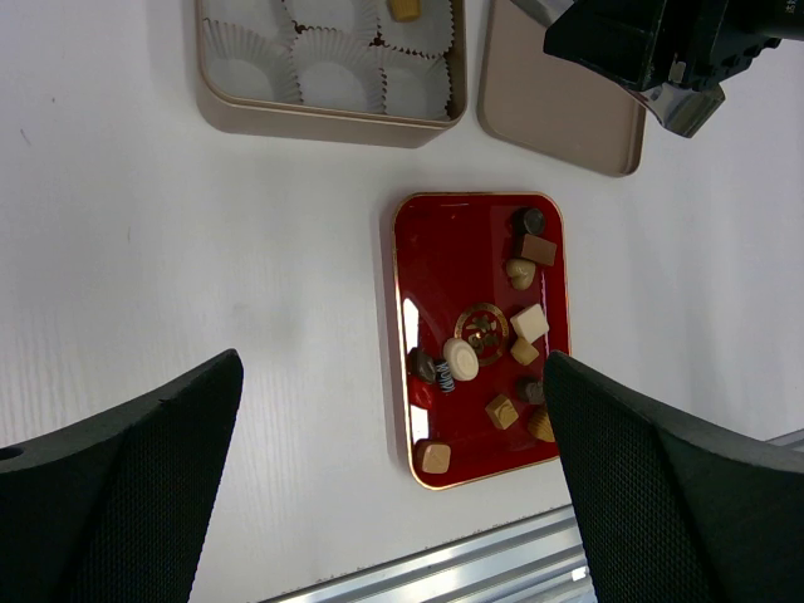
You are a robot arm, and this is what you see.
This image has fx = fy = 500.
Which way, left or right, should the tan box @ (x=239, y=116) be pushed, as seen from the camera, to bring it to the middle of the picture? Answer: right
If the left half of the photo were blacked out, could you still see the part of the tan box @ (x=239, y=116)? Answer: no
